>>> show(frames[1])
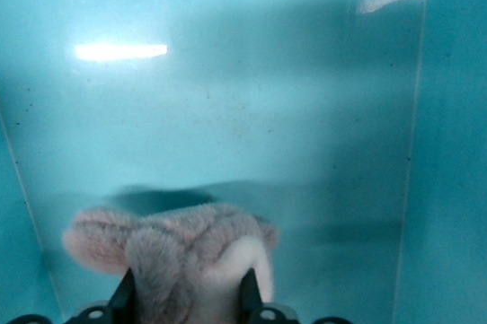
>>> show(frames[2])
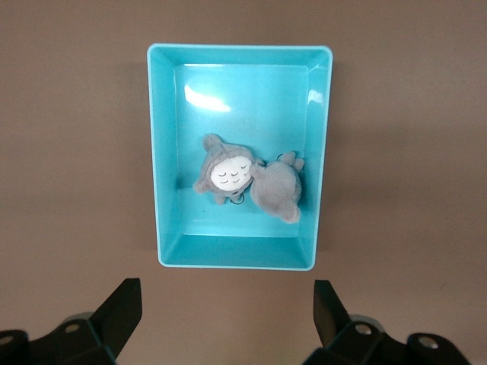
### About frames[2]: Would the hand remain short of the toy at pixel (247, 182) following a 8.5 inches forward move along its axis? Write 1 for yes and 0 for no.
1

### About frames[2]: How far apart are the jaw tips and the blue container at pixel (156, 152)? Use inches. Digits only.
12.1

